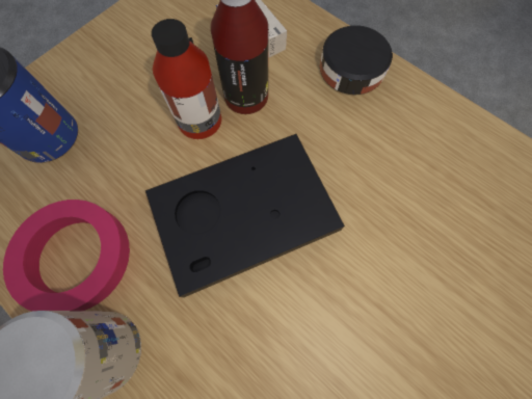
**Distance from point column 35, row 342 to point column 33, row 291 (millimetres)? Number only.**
117

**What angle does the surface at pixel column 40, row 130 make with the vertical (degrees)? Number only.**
0

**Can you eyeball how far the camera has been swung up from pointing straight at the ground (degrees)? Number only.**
20

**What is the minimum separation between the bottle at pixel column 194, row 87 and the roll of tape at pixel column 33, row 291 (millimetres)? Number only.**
124

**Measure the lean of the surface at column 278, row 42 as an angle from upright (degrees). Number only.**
0

